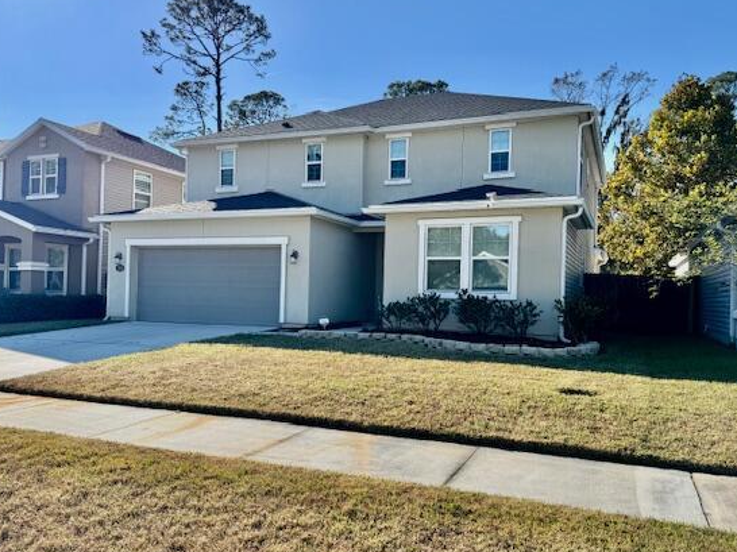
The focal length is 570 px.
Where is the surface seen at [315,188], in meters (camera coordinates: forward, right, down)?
(17.45, -1.62, -2.65)

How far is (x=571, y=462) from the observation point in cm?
499

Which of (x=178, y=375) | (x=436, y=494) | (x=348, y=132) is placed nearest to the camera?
(x=436, y=494)

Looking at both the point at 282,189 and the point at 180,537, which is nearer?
the point at 180,537

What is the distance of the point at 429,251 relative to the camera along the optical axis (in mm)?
13420

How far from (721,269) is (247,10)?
2533 centimetres

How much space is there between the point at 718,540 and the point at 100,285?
72.5 feet

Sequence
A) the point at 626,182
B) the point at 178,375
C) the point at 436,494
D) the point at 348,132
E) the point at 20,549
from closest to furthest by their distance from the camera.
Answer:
the point at 20,549
the point at 436,494
the point at 178,375
the point at 348,132
the point at 626,182

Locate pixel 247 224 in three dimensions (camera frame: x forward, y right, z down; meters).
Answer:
(15.16, -3.18, -1.35)

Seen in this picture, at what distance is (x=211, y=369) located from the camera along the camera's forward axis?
8.71 meters

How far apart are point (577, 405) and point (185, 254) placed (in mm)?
12527

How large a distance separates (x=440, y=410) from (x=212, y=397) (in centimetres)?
281

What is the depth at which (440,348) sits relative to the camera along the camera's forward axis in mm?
11325

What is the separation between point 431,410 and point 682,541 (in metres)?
3.24

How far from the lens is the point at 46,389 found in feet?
24.8

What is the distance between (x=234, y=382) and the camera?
7.77m

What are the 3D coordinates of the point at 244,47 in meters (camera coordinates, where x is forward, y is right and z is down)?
(30.40, -6.49, -11.98)

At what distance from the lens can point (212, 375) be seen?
823cm

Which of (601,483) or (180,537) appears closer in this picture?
(180,537)

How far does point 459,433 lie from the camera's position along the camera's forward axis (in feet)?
18.5

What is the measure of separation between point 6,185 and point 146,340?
14.5 meters

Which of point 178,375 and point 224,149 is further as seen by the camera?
point 224,149

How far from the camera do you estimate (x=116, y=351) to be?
35.8 ft
